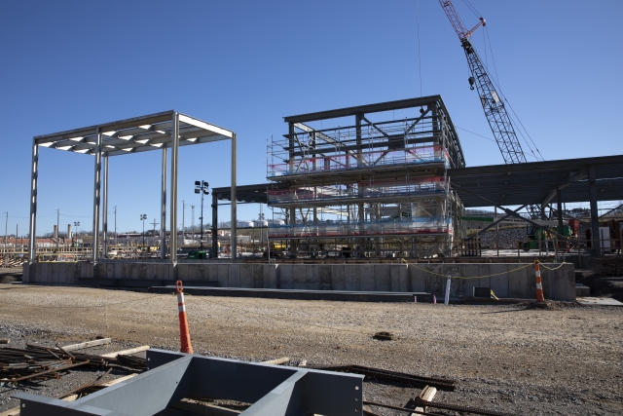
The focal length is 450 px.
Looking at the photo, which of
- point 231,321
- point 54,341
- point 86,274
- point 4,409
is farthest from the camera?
point 86,274

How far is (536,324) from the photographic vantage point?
32.0ft

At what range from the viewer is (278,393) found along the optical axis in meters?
3.37

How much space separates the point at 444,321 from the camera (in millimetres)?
10430

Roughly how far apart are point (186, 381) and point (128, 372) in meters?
2.62

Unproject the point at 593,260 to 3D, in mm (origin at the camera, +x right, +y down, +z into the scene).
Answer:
(13641, 2544, 21828)

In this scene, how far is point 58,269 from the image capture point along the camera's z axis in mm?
27359

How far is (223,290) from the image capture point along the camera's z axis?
17.3 meters

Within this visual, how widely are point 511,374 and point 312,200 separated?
2688cm

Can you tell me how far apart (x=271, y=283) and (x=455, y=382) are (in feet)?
46.2

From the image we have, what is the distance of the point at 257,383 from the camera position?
4027mm

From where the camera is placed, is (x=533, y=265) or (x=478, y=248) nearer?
(x=533, y=265)

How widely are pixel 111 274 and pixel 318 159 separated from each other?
53.4ft

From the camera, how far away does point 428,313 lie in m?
11.8

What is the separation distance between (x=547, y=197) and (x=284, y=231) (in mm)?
26180

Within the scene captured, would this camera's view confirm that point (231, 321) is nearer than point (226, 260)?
Yes

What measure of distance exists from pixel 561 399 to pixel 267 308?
9.25 meters

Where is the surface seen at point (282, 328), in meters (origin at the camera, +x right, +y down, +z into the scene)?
(-0.62, 2.60, 9.71)

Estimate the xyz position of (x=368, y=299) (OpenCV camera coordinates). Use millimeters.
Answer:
(1886, 3031, 14938)

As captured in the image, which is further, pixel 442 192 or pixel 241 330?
pixel 442 192

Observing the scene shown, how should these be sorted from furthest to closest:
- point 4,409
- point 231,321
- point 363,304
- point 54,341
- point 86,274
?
point 86,274 > point 363,304 > point 231,321 > point 54,341 > point 4,409

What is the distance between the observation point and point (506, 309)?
40.6ft

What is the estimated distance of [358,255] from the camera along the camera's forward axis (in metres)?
30.8
